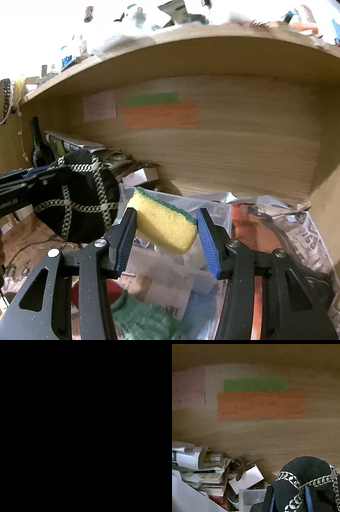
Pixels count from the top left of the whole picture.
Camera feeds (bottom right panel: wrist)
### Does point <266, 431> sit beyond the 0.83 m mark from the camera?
no

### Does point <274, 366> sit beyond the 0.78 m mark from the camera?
no

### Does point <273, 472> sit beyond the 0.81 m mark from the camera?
no

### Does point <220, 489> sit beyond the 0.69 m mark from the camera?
no

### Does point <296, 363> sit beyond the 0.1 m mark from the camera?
yes

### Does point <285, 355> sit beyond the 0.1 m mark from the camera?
yes

